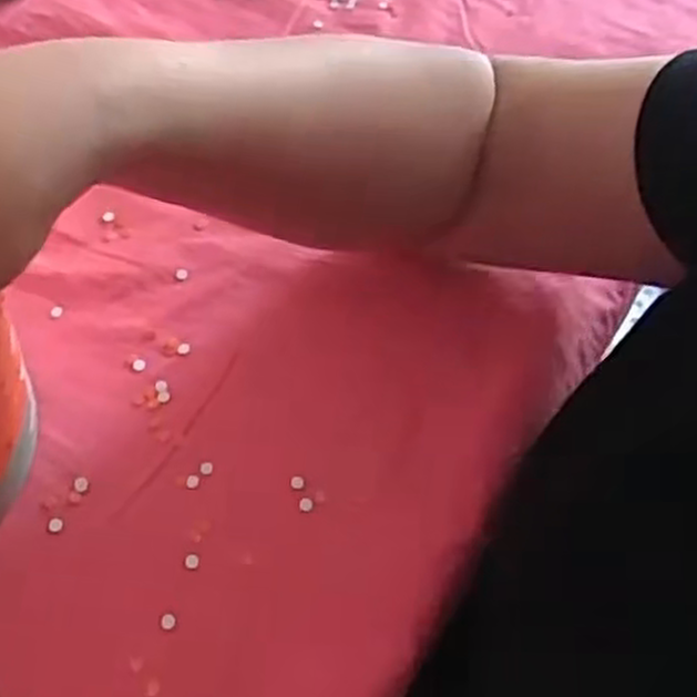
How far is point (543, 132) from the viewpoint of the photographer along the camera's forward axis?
336 millimetres

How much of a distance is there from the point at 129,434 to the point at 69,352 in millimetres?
50

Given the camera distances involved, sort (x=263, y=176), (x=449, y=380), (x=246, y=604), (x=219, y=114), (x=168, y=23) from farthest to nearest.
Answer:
(x=168, y=23)
(x=449, y=380)
(x=246, y=604)
(x=263, y=176)
(x=219, y=114)

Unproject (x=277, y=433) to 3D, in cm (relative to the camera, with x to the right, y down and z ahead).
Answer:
(-3.0, 3.5, 36.6)

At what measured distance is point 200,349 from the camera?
384 mm

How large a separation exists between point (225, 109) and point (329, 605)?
18.7 centimetres

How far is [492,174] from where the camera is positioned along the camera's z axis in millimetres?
341

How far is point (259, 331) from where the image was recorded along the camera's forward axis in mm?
390

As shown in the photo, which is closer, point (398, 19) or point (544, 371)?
point (544, 371)

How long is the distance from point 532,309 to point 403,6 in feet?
0.690

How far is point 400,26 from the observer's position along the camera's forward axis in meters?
0.491

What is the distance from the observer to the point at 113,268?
0.397 metres

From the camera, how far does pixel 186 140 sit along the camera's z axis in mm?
250

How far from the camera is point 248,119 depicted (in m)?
0.268

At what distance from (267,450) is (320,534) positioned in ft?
0.132

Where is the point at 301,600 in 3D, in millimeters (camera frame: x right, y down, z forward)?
(-18, 94, 337)

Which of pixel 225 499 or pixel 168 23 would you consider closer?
pixel 225 499

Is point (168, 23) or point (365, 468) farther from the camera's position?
point (168, 23)

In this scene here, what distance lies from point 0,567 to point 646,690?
365 mm

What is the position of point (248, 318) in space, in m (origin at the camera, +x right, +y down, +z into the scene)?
(-0.045, -0.013, 0.394)

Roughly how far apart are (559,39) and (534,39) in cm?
1.4

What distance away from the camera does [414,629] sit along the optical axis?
1.093 feet

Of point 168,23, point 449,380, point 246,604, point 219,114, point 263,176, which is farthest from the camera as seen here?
point 168,23
